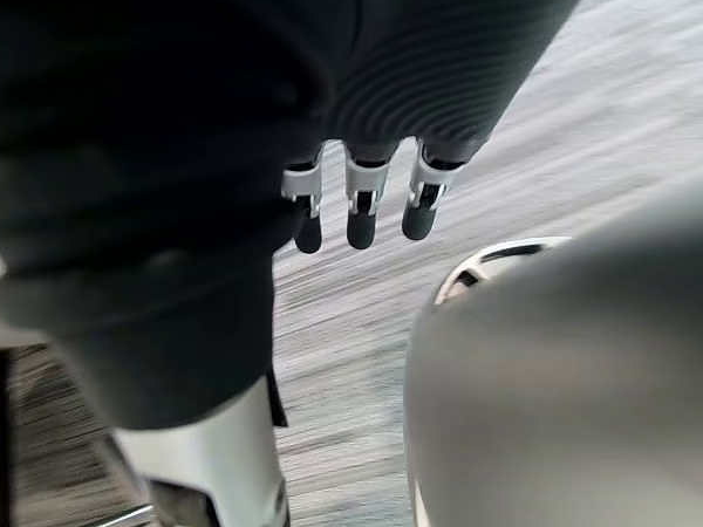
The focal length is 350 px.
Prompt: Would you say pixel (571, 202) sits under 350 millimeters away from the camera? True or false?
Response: False.

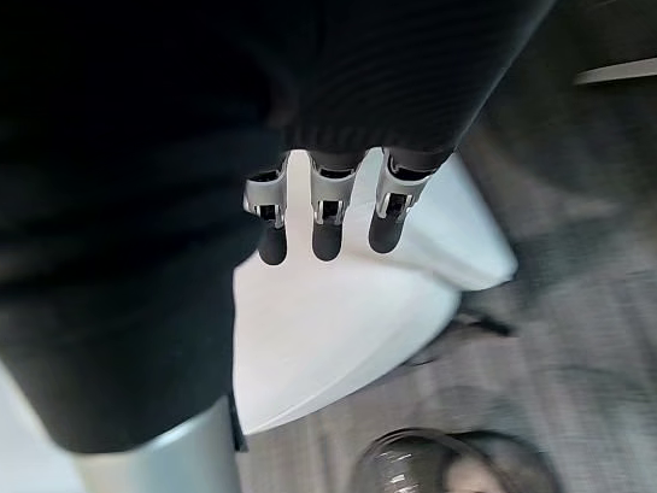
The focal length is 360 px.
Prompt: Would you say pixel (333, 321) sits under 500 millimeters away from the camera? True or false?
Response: True.

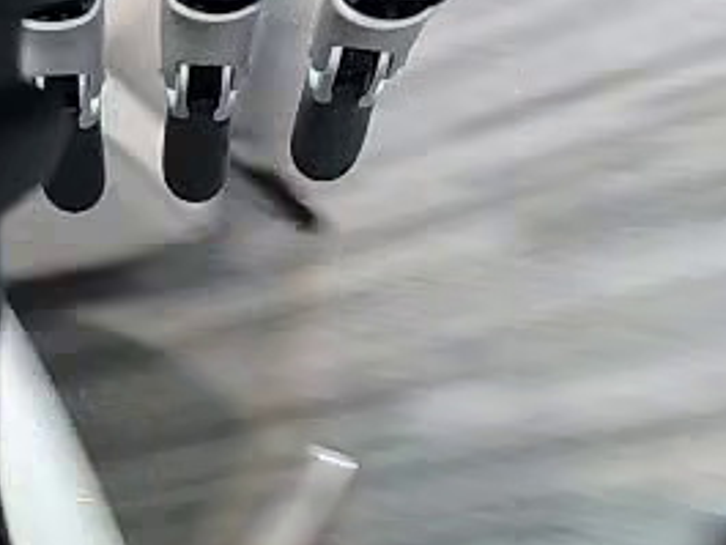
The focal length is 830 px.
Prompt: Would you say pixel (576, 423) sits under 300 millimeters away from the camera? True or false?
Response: False.

